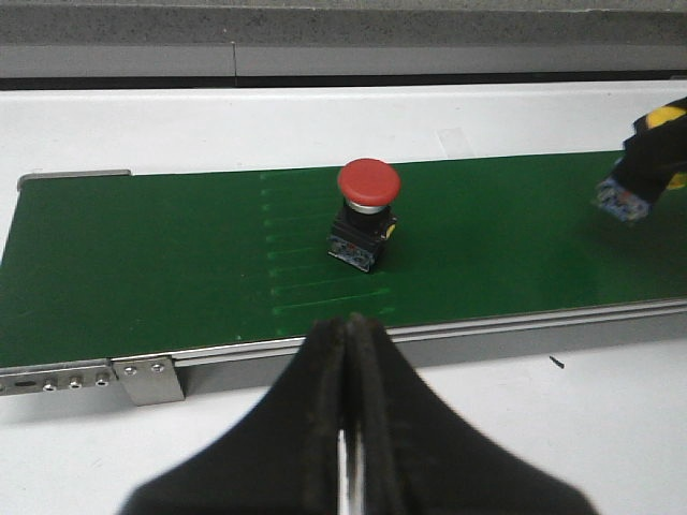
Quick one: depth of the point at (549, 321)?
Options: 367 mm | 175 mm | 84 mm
367 mm
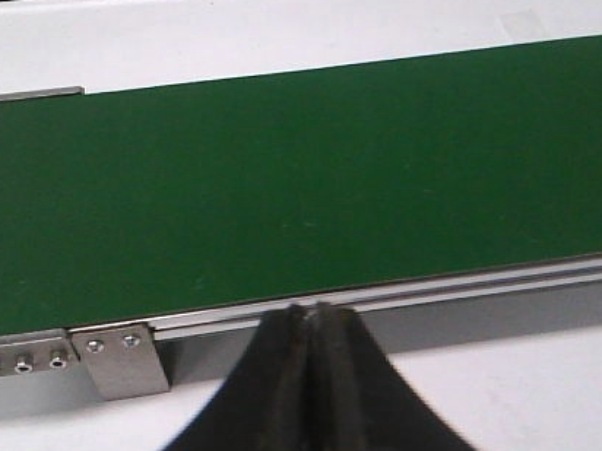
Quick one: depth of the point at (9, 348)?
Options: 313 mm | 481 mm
313 mm
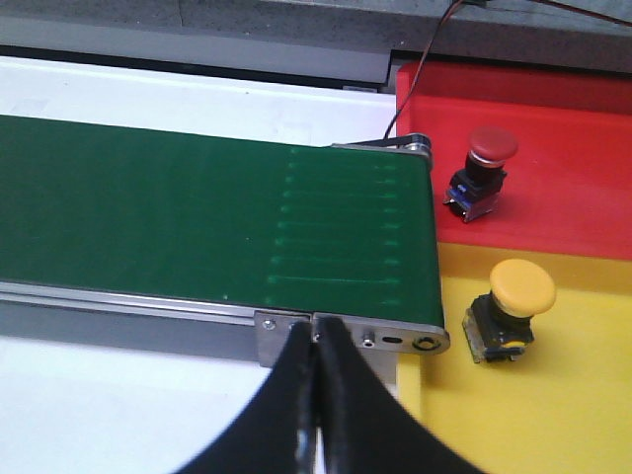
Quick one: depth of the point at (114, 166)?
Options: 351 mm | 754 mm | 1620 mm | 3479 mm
351 mm
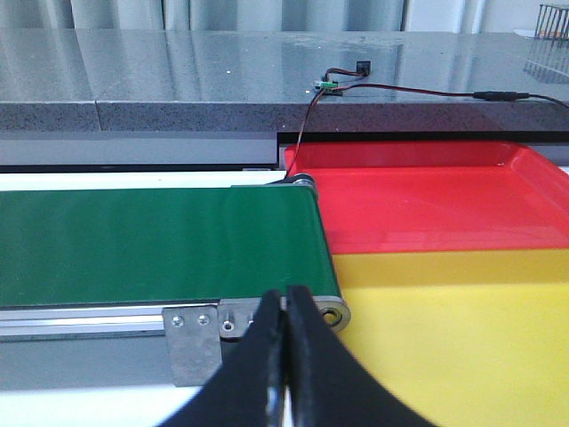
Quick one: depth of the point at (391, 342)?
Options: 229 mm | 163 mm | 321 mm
321 mm
